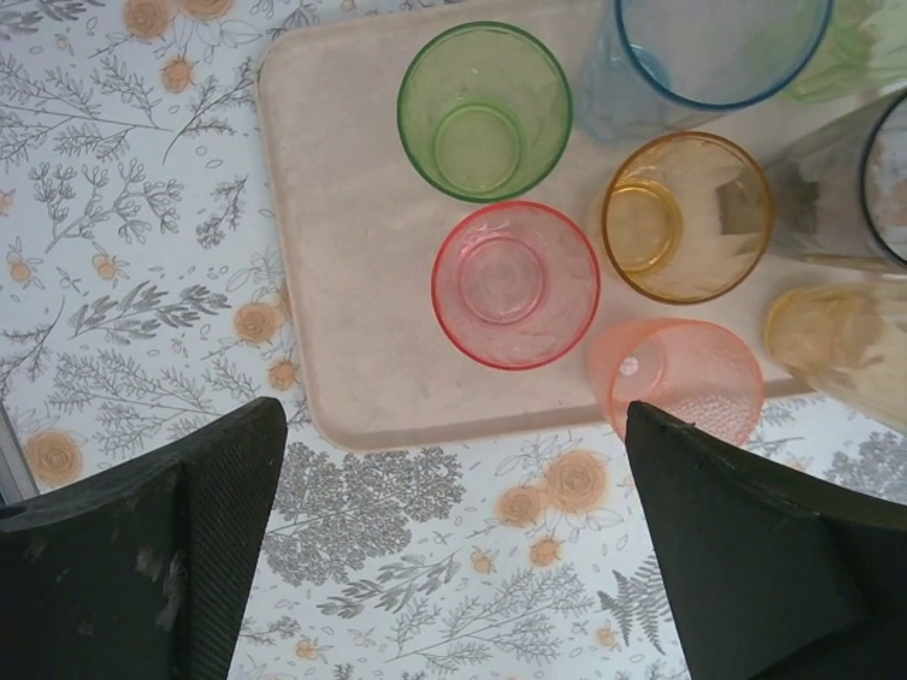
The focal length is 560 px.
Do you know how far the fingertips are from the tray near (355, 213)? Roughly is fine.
24 cm
